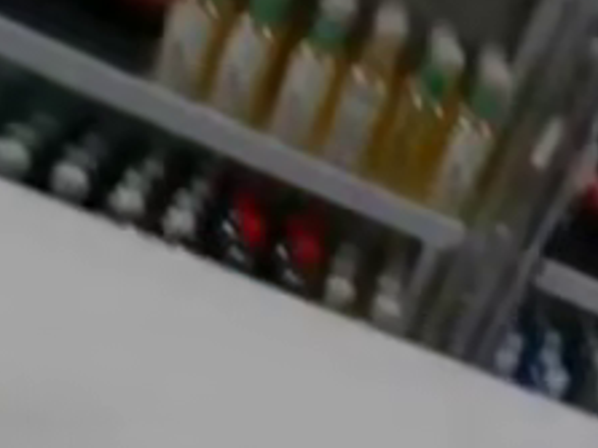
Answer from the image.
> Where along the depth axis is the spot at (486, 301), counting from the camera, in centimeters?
Around 106.1 cm.
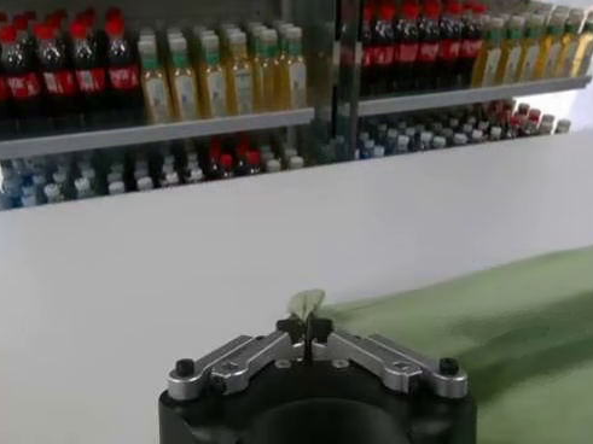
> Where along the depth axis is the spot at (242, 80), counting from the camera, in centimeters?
Around 100.6 cm.
